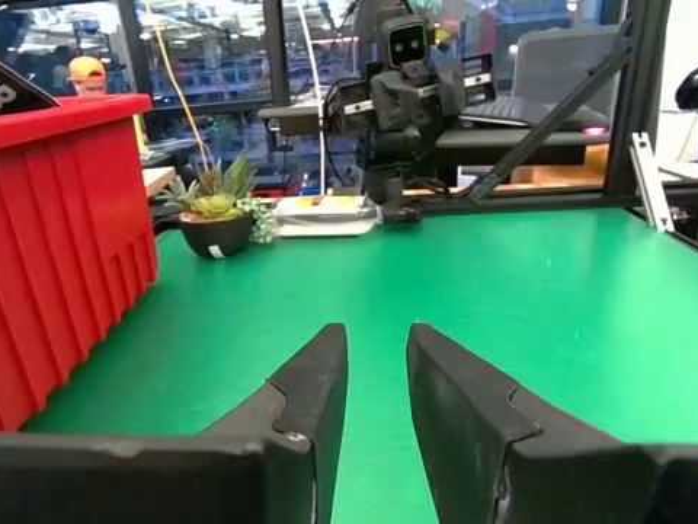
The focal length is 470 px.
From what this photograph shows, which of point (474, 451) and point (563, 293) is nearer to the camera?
point (474, 451)

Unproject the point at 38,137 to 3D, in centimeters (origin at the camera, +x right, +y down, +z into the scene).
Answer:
(-21.2, -8.5, 30.8)

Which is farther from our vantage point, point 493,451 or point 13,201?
point 13,201

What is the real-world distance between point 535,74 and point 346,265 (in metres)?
1.573

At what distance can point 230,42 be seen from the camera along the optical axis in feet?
10.844

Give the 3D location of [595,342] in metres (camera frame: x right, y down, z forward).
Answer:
(0.209, 0.069, 0.409)

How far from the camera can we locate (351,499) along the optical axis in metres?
0.274

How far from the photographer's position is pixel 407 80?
21.40 inches

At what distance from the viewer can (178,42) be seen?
328.2 cm

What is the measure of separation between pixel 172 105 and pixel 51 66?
2.745ft

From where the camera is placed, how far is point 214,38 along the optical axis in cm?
329.2

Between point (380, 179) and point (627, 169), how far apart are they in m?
0.371

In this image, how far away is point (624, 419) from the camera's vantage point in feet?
1.067

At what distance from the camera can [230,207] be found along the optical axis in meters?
0.625

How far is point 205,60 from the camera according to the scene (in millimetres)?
3328

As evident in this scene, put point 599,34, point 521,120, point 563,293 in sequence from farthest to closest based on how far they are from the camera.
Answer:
point 599,34, point 521,120, point 563,293

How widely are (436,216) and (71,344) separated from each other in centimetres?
53.9

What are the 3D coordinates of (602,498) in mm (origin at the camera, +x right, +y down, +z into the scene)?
(21, 20, 40)

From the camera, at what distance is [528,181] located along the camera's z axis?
999 mm

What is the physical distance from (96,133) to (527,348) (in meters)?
0.417

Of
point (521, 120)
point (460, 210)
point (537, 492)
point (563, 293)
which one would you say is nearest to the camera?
point (537, 492)

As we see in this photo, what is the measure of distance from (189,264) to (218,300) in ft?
0.419
